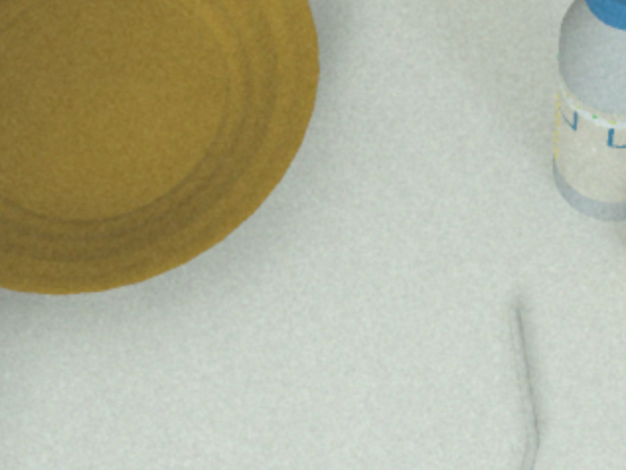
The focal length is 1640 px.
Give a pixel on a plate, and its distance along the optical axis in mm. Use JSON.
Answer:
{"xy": [87, 89], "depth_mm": 631}

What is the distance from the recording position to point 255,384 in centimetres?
57.5

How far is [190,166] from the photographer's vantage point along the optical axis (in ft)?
2.00

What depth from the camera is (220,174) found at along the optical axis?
0.60 m

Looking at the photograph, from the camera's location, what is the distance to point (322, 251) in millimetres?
594

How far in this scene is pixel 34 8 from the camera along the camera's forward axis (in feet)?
2.13
